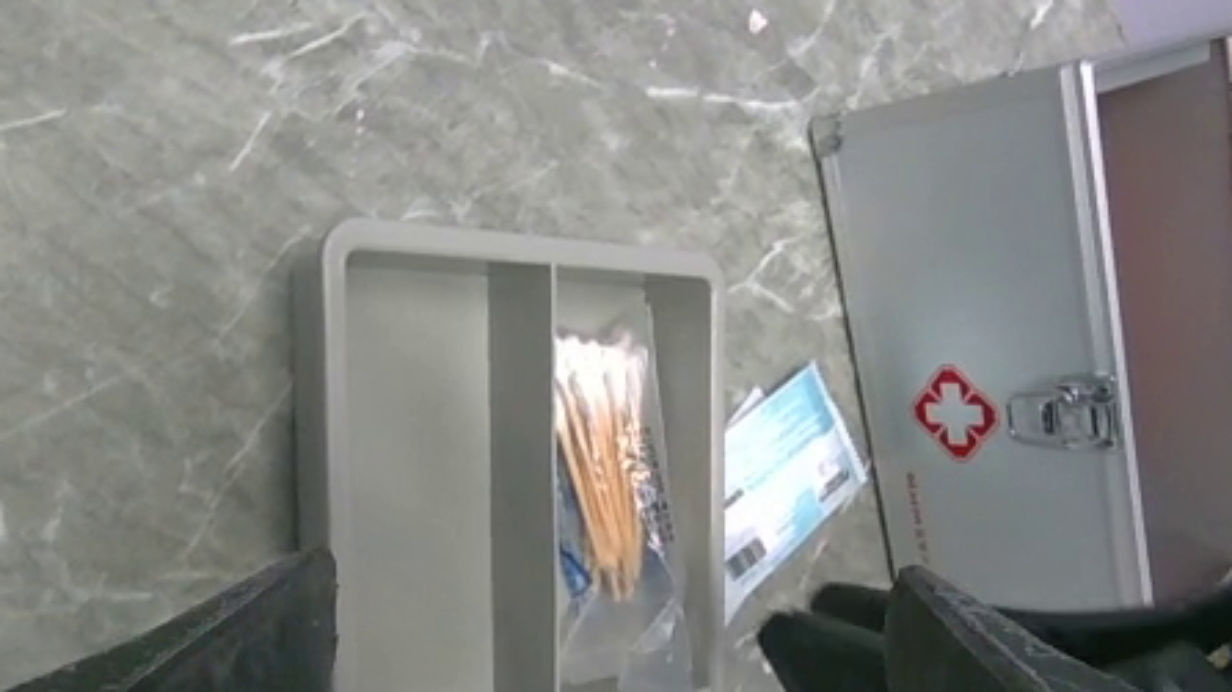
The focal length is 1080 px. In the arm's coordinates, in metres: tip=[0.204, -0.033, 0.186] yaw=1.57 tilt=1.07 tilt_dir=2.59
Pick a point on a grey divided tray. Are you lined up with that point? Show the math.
Grey divided tray: pixel (425, 323)
Where the gripper would land if it went straight down: (151, 499)
Error right in the picture ≈ 0.080 m
Error up in the picture ≈ 0.051 m
Picture right, in the arm's axes = (cos(yaw), sin(yaw)) = (cos(1.57), sin(1.57)) = (0.001, 1.000)
Picture up, in the arm's axes = (-sin(yaw), cos(yaw)) = (-1.000, 0.001)
Move = error right × picture right + error up × picture up = 0.080 × (0.001, 1.000) + 0.051 × (-1.000, 0.001) = (-0.051, 0.080) m
Goal = tip + move = (0.204, -0.033) + (-0.051, 0.080) = (0.153, 0.047) m
Distance to move = √((-0.051)² + 0.080²) = 0.095 m
Lined up (within 0.02 m)? 0.095 ≥ 0.02, so no
